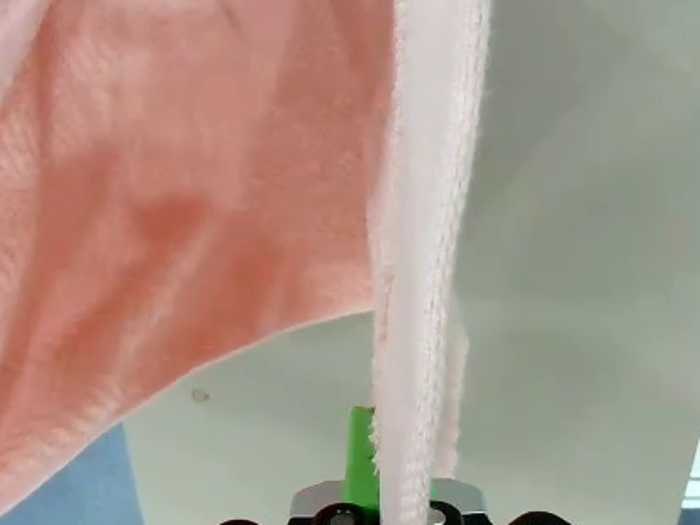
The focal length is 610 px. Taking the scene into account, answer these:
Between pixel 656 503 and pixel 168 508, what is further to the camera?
pixel 168 508

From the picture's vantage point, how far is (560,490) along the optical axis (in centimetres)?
54.7

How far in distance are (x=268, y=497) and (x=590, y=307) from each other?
382 mm

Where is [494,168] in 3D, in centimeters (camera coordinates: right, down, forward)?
(11.8, -7.8, 49.3)

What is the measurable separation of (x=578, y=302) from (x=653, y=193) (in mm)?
113

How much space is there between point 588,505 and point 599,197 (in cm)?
30.5

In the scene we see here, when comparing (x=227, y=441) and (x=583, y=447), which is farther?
(x=227, y=441)

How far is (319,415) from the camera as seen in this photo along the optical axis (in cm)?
58.1

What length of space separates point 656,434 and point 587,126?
0.965 ft

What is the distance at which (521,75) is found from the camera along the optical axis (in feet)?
1.541

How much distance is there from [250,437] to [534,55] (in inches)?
17.75

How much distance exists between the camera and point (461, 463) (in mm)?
562

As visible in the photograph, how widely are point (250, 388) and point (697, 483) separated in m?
0.561

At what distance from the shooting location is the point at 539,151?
1.577ft

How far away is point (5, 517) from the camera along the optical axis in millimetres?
2023

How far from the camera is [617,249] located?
48.5 centimetres

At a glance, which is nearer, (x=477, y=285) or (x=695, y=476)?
(x=477, y=285)

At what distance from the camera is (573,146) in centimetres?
47.4

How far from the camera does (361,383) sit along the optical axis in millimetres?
563

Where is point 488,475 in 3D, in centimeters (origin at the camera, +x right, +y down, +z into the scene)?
(13.3, 20.6, 55.9)

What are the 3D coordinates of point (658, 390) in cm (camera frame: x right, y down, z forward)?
(28.0, 11.6, 50.4)
